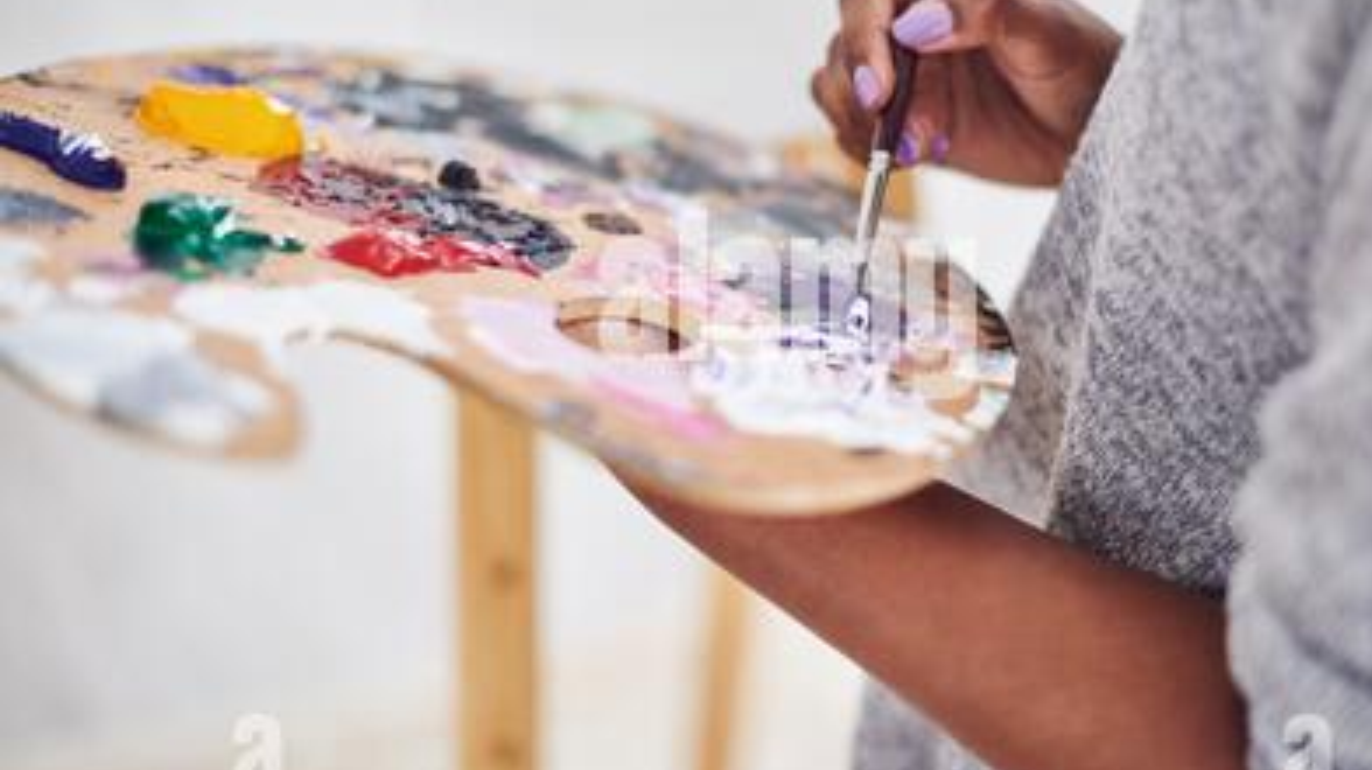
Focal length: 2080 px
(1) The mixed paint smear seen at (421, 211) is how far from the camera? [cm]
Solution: Somewhere near 67.5 cm.
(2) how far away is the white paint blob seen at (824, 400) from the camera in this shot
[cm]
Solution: 59.8 cm, roughly.
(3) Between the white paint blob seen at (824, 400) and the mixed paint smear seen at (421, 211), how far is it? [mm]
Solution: Roughly 161 mm.
